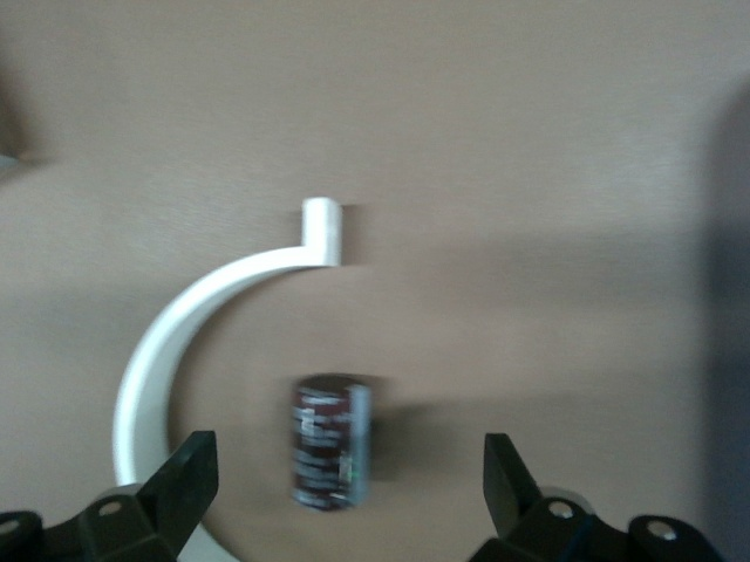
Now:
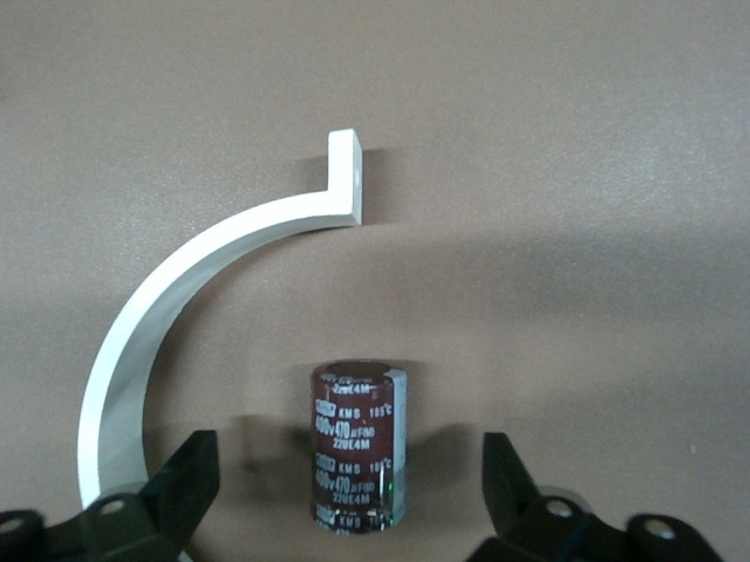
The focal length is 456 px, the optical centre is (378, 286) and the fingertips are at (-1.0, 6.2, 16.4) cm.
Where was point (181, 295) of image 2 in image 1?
[194, 320]
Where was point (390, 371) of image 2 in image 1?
[352, 386]
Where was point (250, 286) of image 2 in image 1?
[249, 312]
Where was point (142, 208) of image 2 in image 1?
[165, 247]
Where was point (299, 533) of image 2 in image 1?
[286, 507]
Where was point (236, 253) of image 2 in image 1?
[236, 289]
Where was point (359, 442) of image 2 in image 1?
[326, 441]
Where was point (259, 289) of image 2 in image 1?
[257, 315]
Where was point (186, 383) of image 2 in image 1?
[200, 386]
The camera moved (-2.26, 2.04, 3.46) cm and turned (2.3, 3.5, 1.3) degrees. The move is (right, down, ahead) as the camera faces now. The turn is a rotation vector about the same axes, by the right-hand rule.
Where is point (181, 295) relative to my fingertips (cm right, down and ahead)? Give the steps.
Match in image 1: (194, 320)
Lens distortion: small
Without the rotation = (194, 320) rotated by (-2.3, -3.5, -1.3) degrees = (161, 344)
Disparity in y = 344 - 295 = 49 px
Pixels from centre = 344 - 286 = 58 px
Depth = (focal length · move down - pixels from centre · move ahead) / disparity = (456 · 2.04 - 58 · 3.46) / 49 = (930.24 - 200.68) / 49 = 729.56 / 49 = 14.9 cm
Right of the camera = (x - centre x) · depth / focal length = (181 - 378) · 14.9 / 456 = -6.4 cm
Down from the camera = (y - centre y) · depth / focal length = (295 - 286) · 14.9 / 456 = 0.3 cm
From the fingertips = (right, down, depth) - fingertips = (-6.4, 0.3, 14.9) - (-1.0, 6.2, 16.4) = (-5.4, -5.9, -1.5) cm
Between the fingers? no
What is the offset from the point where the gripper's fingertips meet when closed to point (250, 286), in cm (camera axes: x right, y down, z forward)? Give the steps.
Match in image 1: (249, 312)
Lens distortion: small
Without the rotation = (249, 312) rotated by (-2.3, -3.5, -1.3) degrees = (219, 334)
Disparity in y = 334 - 286 = 48 px
Pixels from centre = 334 - 286 = 48 px
Depth = (focal length · move down - pixels from centre · move ahead) / disparity = (456 · 2.04 - 48 · 3.46) / 48 = (930.24 - 166.08) / 48 = 764.16 / 48 = 15.9 cm
Right of the camera = (x - centre x) · depth / focal length = (250 - 378) · 15.9 / 456 = -4.5 cm
Down from the camera = (y - centre y) · depth / focal length = (286 - 286) · 15.9 / 456 = 0.0 cm
From the fingertips = (right, down, depth) - fingertips = (-4.5, 0.0, 15.9) - (-1.0, 6.2, 16.4) = (-3.5, -6.2, -0.5) cm
Between the fingers? no
